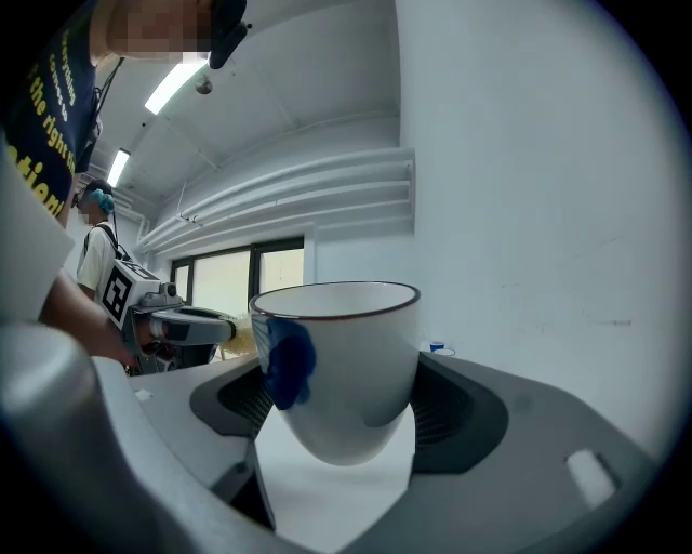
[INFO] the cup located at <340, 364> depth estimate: 4 cm.
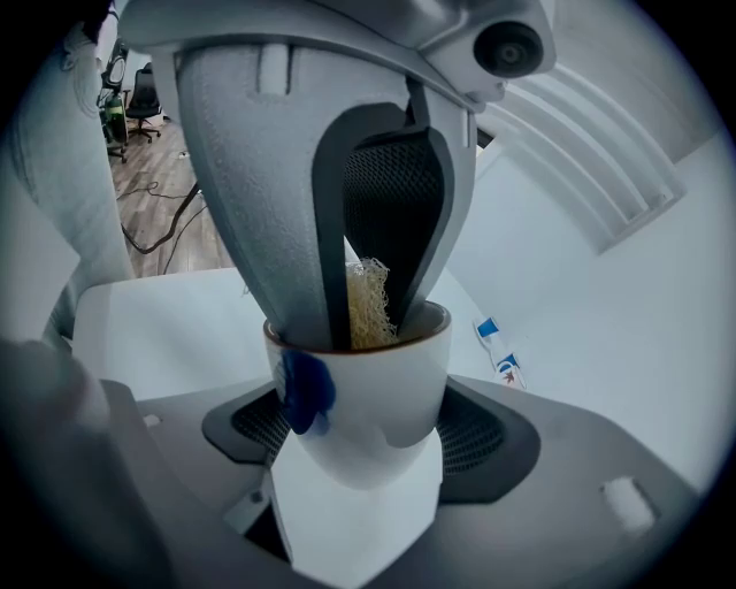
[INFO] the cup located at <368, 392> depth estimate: 4 cm.
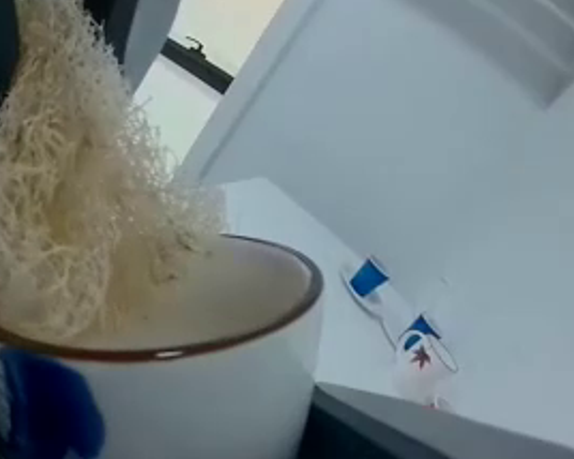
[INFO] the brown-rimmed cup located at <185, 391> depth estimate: 4 cm.
